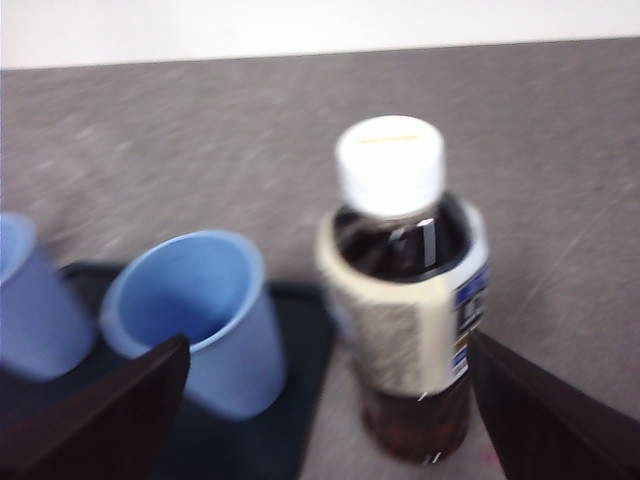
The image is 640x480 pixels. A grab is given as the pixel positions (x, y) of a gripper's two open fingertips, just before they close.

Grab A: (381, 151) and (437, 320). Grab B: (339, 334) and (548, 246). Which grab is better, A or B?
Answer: A

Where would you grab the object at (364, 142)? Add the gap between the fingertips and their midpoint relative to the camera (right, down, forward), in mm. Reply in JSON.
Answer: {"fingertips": [[305, 214], [502, 227]], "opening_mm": 66, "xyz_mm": [24, -6, 153]}

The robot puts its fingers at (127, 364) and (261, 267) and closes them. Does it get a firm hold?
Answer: Yes

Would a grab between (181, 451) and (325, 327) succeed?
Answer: No

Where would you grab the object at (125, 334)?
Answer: [[125, 360], [268, 274]]

